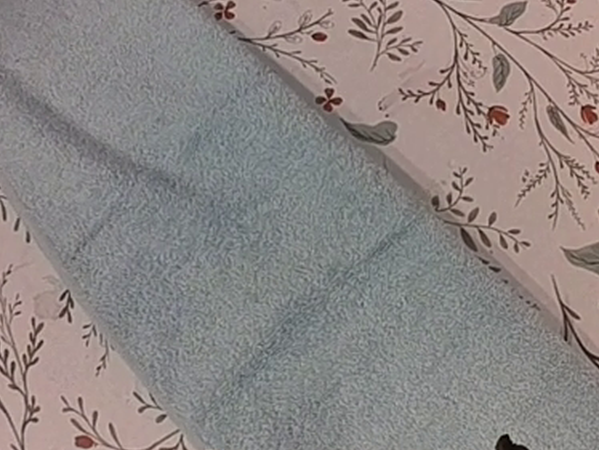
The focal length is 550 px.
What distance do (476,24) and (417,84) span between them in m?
0.053

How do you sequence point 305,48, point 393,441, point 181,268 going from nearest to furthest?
1. point 393,441
2. point 181,268
3. point 305,48

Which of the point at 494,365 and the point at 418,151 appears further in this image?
the point at 418,151

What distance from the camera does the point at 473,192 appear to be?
257mm

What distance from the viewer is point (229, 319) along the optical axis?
25.4cm

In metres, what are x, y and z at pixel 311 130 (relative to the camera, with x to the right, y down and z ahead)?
(0.006, -0.047, 0.271)

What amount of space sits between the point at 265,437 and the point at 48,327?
4.87 inches

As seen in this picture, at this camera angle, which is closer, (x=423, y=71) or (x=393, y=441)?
(x=393, y=441)

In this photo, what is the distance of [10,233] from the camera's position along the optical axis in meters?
0.274

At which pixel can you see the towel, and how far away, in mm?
(305, 282), 254 mm

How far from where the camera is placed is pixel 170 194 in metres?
0.269

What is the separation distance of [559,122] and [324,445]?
0.202m

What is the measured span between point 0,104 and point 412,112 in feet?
0.790

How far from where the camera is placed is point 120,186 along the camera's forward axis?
0.895ft

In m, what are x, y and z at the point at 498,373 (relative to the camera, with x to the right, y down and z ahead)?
(0.092, 0.071, 0.237)

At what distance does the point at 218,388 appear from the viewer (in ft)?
0.810

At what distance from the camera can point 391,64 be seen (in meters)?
0.275

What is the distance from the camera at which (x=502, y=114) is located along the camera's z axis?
265 mm
